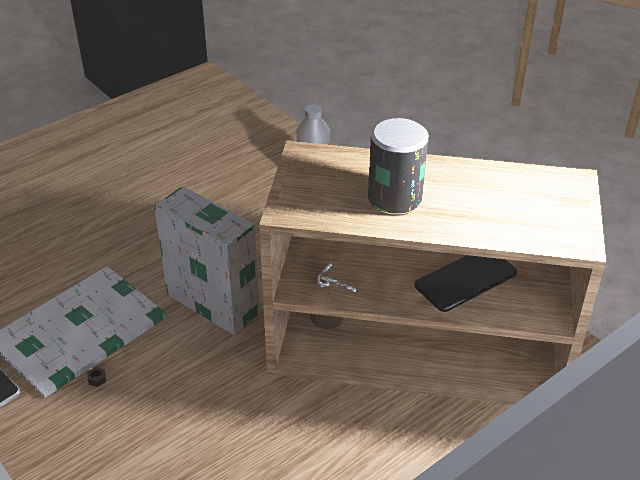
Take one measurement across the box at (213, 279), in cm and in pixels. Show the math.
Physical span ≈ 21.4 cm
Edges: (201, 196), (220, 326)
Span in the image = √((220 − 201)² + (326 − 196)²) = 131 px
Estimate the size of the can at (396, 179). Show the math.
Physical span ≈ 12.7 cm
Edges: (395, 214), (400, 118)
Span in the image = √((400 − 395)² + (214 − 118)²) = 96 px
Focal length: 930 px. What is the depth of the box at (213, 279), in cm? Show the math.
Depth = focal length × physical span / span in the image = 930 × 21.4 / 131 = 151.9 cm
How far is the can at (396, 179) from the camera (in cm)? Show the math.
Depth = focal length × physical span / span in the image = 930 × 12.7 / 96 = 123.0 cm
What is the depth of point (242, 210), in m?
1.724
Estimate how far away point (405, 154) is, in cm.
117.7
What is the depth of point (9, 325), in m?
1.490
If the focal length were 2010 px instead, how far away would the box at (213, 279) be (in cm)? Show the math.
Depth = focal length × physical span / span in the image = 2010 × 21.4 / 131 = 328.4 cm
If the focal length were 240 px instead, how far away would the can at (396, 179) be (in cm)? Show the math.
Depth = focal length × physical span / span in the image = 240 × 12.7 / 96 = 31.8 cm
